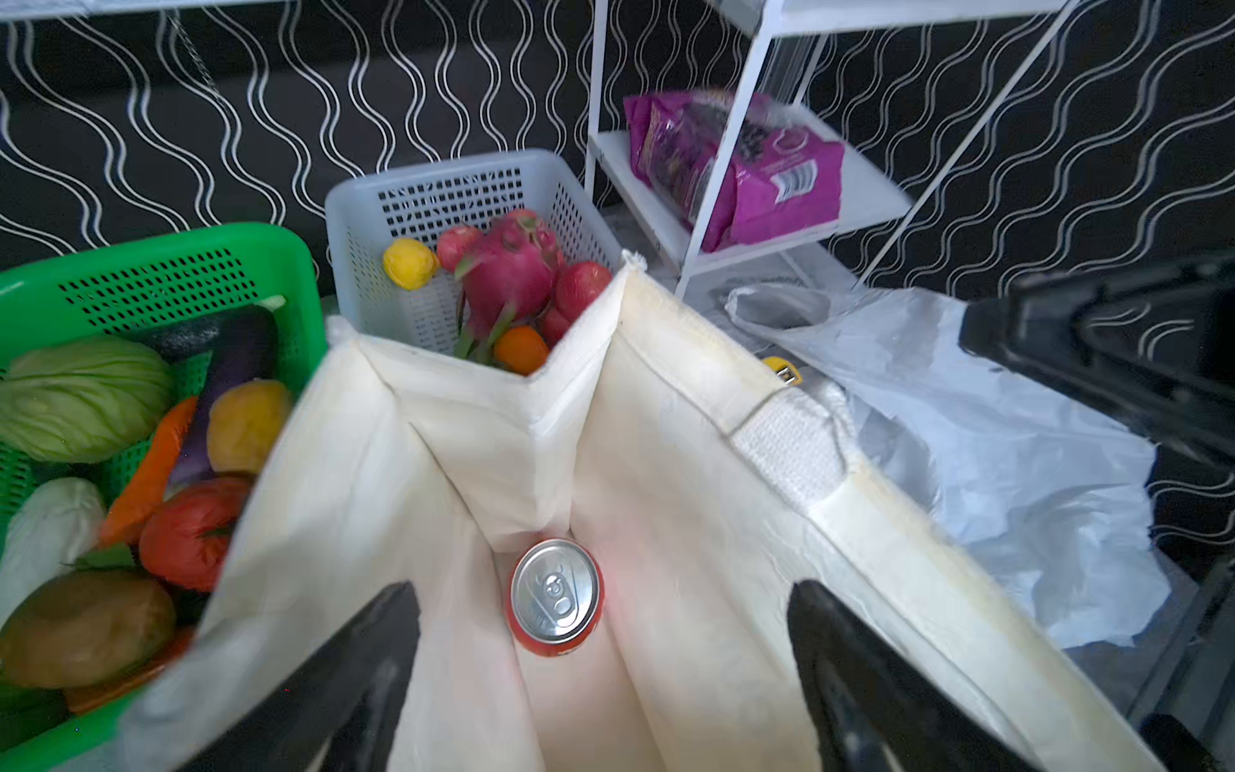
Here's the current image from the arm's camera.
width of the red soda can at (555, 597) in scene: 2.3 in
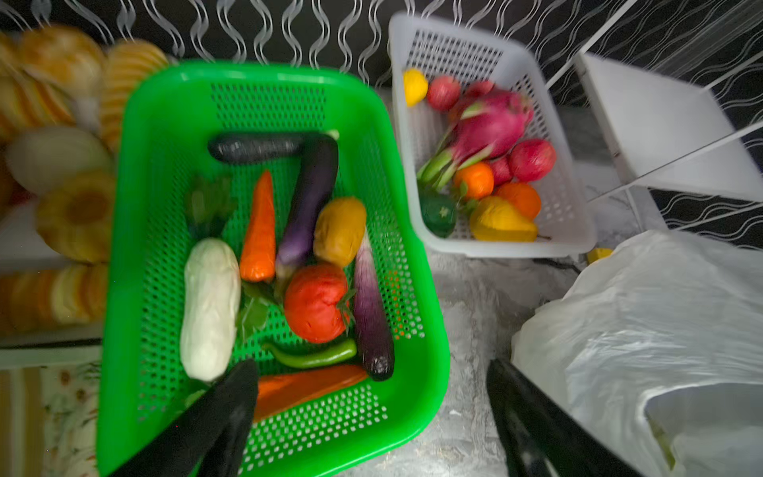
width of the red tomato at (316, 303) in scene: 2.2 in
